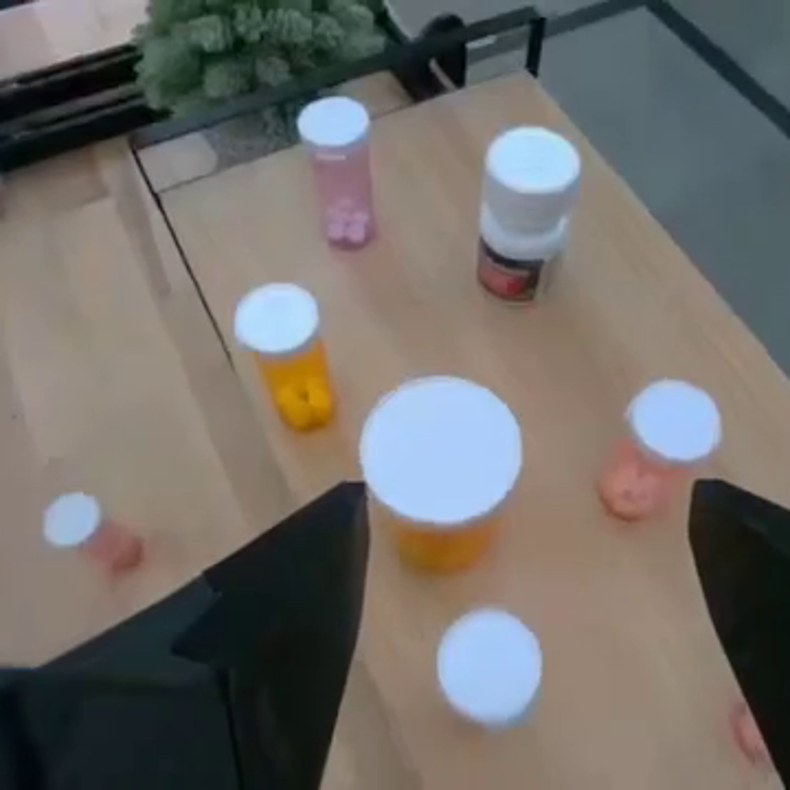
Q1. Would shifting the white cap at x=442, y=442 a little to the right in the picture bring it closer to the slimmer orange bottle at x=277, y=310 there?
A1. no

Q2. If a plate must go to the right of both the white cap at x=442, y=442 and the slimmer orange bottle at x=277, y=310 in the image, which one must it go beside, the white cap at x=442, y=442 or the slimmer orange bottle at x=277, y=310?
A2. the white cap

